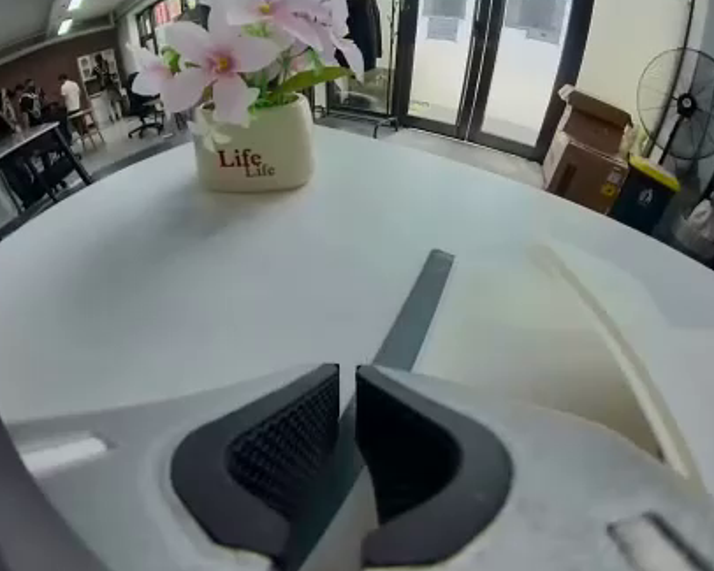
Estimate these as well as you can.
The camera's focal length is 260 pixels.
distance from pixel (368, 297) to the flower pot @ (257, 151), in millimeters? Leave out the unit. 157
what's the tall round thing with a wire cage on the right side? a fan
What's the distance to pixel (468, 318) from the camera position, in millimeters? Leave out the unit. 158
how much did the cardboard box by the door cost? can't tell from the photo
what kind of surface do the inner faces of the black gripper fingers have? They have a textured, grid-like pattern of small bumps or ridges.
